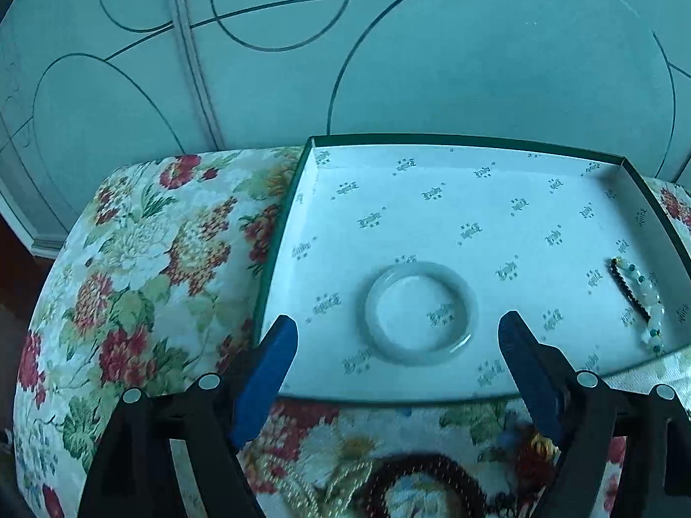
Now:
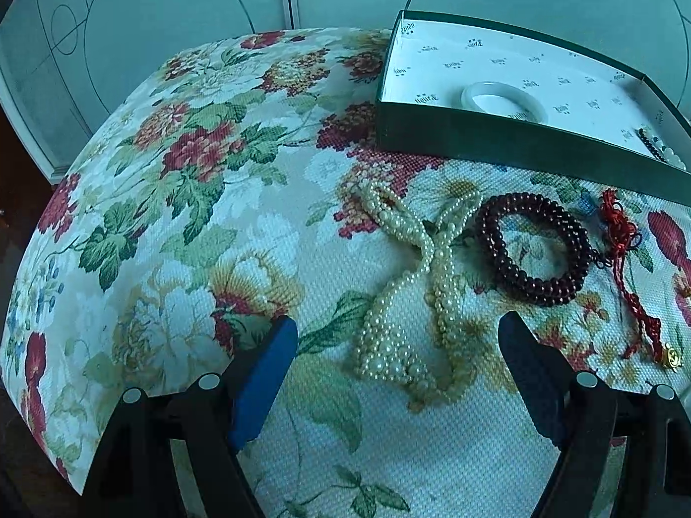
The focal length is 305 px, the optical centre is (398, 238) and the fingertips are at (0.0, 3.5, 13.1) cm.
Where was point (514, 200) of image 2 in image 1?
[406, 468]
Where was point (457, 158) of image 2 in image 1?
[353, 405]
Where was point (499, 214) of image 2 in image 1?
[391, 481]
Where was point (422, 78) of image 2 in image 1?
[329, 256]
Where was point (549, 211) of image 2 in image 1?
[448, 474]
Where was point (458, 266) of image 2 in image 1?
out of view
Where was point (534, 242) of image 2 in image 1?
[429, 498]
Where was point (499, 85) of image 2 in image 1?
[421, 264]
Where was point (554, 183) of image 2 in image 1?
[470, 419]
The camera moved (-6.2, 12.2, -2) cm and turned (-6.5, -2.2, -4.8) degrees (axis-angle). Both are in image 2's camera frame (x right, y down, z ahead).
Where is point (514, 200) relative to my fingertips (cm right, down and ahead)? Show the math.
Same point in image 1: (406, 468)
Lens distortion: too large to triangulate
Depth: about 15.3 cm
Right of the camera: about 6.2 cm
Down from the camera: about -2.0 cm
Offset = (right, down, depth) - fingertips = (6.2, -2.0, 15.3) - (0.0, 3.5, 13.1) = (6.2, -5.5, 2.2) cm
If I closed now, would that point be between the fingertips? no
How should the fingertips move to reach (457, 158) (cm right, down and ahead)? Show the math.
Same point in image 1: (353, 405)
Lens distortion: too large to triangulate
Depth: about 17.8 cm
Right of the camera: about 3.6 cm
Down from the camera: about -4.9 cm
Offset = (right, down, depth) - fingertips = (3.6, -4.9, 17.8) - (0.0, 3.5, 13.1) = (3.6, -8.4, 4.7) cm
If I closed now, would that point be between the fingertips? no
